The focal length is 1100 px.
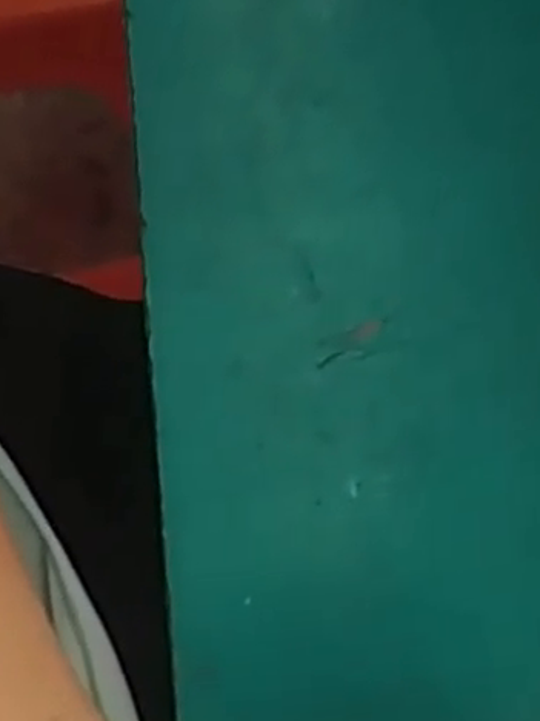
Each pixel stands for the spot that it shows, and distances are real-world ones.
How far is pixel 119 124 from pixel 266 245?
0.839 meters

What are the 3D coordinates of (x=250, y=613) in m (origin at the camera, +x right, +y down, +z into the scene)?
(-0.004, 0.057, 0.247)

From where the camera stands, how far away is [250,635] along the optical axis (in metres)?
0.246

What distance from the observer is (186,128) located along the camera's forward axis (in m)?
0.270

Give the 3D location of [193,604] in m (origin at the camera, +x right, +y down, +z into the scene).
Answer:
(-0.017, 0.055, 0.247)

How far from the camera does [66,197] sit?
114.9cm

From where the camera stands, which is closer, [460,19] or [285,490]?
[285,490]

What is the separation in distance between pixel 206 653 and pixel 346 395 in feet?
0.219

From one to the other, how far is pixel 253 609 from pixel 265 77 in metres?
0.130

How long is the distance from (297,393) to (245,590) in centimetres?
4.7

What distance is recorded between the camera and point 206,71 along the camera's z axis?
0.894ft

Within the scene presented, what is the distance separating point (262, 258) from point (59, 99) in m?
0.832

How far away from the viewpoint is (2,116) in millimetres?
1072

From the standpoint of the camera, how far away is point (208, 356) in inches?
10.23

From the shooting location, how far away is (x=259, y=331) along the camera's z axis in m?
0.261

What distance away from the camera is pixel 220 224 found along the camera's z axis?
26.6cm

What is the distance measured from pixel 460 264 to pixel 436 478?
2.13 inches

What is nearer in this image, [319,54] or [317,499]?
[317,499]

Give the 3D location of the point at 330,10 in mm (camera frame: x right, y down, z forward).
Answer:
(16, -91, 284)

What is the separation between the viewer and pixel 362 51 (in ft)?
0.922
